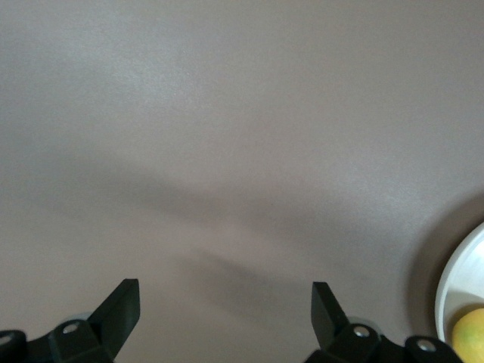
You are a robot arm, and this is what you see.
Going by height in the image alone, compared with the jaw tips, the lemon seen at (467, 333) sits lower.
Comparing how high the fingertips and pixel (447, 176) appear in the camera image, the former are lower.
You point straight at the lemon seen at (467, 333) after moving 19.6 cm to the right and 6.8 cm down.
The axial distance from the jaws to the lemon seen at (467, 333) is 7.3 cm.
